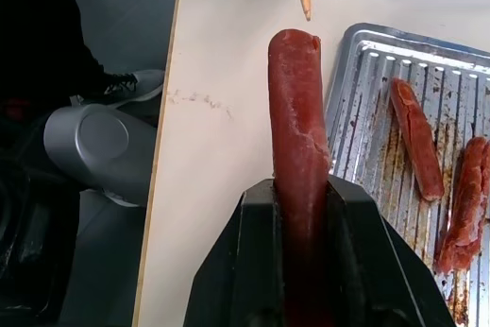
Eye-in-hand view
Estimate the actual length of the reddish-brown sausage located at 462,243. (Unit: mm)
83 millimetres.

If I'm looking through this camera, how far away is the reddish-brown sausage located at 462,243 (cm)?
The camera is 20.9 centimetres from the reddish-brown sausage located at 462,243.

